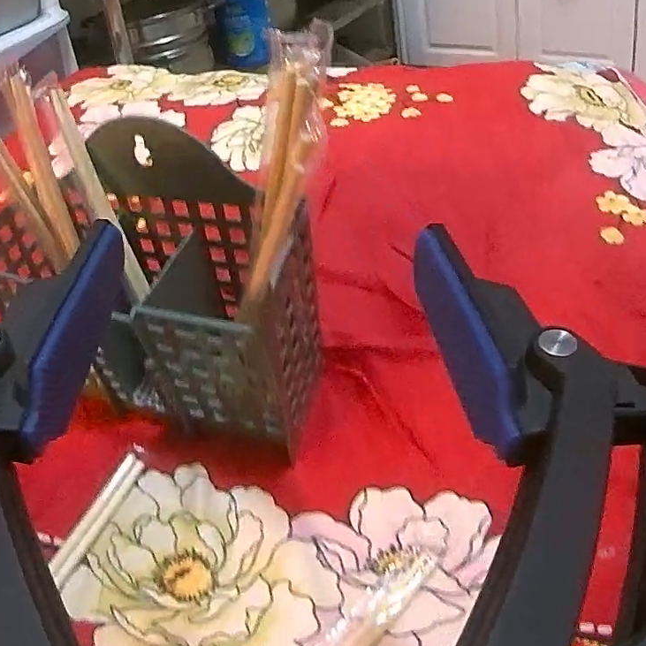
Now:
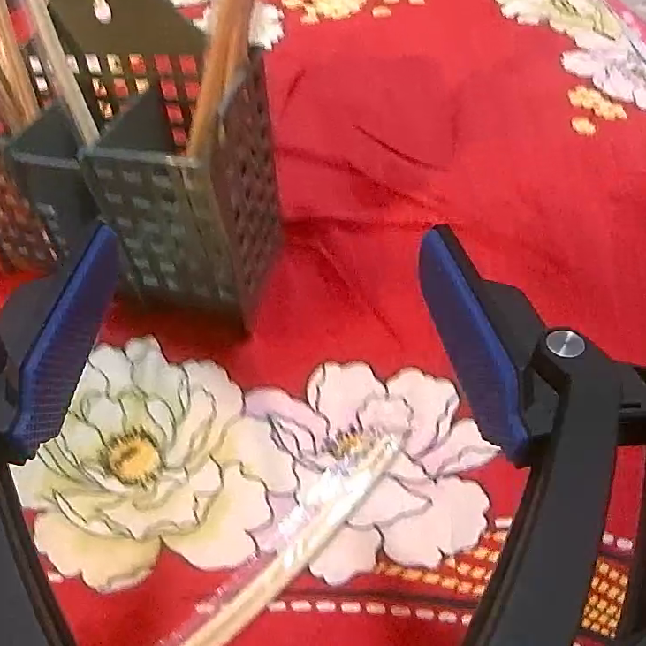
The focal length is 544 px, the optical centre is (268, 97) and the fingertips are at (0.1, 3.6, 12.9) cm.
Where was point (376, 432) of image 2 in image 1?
[414, 551]
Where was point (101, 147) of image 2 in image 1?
[153, 306]
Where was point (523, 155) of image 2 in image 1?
[554, 273]
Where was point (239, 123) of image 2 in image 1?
[287, 283]
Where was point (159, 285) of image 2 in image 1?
[206, 417]
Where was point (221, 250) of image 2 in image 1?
[268, 390]
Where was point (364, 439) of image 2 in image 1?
[403, 557]
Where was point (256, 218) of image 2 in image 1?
[301, 359]
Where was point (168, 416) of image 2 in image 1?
[218, 539]
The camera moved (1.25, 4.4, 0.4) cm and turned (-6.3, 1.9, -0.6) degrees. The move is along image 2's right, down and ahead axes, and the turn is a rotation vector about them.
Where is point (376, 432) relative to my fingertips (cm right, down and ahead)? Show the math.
Match in image 1: (414, 551)
Lens distortion: too large to triangulate
Depth by eye: about 19.3 cm
Right of the camera: about 4.5 cm
Down from the camera: about 14.0 cm
Offset = (right, down, depth) - fingertips = (4.5, 14.0, 19.3) - (0.1, 3.6, 12.9) = (4.4, 10.4, 6.4) cm
If I closed now, would that point be between the fingertips? no
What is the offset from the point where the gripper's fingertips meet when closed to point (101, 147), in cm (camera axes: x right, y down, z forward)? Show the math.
Match in image 1: (153, 306)
Lens distortion: too large to triangulate
Depth by eye: about 23.4 cm
Right of the camera: about -7.5 cm
Down from the camera: about 2.2 cm
Offset = (right, down, depth) - fingertips = (-7.5, 2.2, 23.4) - (0.1, 3.6, 12.9) = (-7.6, -1.4, 10.5) cm
If I closed now, would that point be between the fingertips? no
